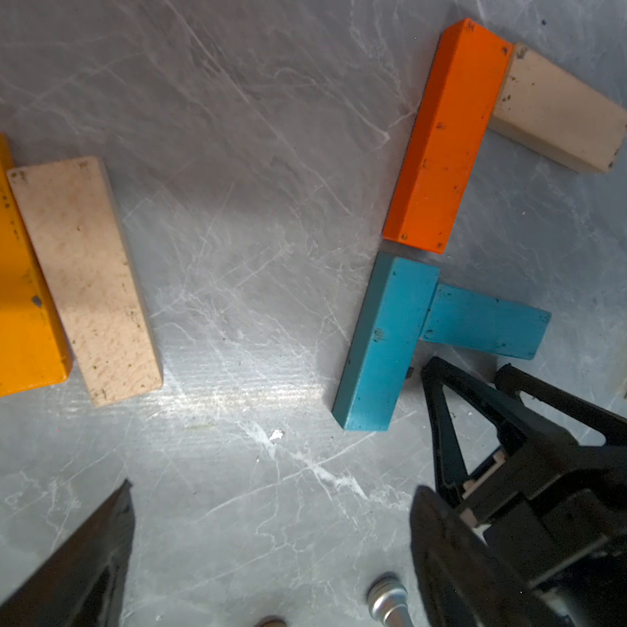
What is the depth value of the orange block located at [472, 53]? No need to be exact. 15 centimeters
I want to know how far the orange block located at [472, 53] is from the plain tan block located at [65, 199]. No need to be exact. 17 centimeters
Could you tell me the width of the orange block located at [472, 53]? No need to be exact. 3 centimeters
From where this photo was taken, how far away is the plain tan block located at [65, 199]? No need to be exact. 12 centimeters
